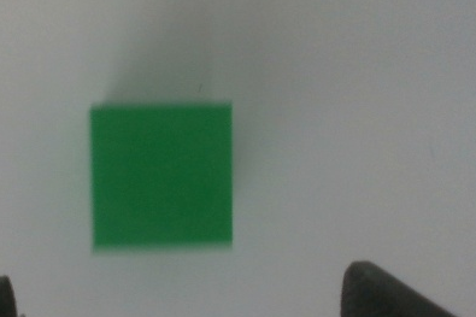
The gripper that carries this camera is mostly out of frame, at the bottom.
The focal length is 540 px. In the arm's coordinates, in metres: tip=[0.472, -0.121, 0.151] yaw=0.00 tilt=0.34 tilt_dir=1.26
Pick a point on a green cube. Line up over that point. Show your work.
Green cube: at (162, 185)
Going straight down, the gripper lands at: (148, 234)
Offset right in the picture ~ 0.002 m
Offset up in the picture ~ 0.024 m
Picture right, in the arm's axes = (cos(yaw), sin(yaw)) = (cos(0.00), sin(0.00)) = (1.000, 0.000)
Picture up, in the arm's axes = (-sin(yaw), cos(yaw)) = (0.000, 1.000)
Move = offset right * picture right + offset up * picture up = 0.002 * (1.000, 0.000) + 0.024 * (0.000, 1.000) = (0.002, 0.024) m
Target = tip + move = (0.472, -0.121) + (0.002, 0.024) = (0.474, -0.097) m
Length of the move = sqrt(0.002**2 + 0.024**2) = 0.024 m
Lined up to begin with (within 0.02 m)? 0.024 >= 0.02, so no
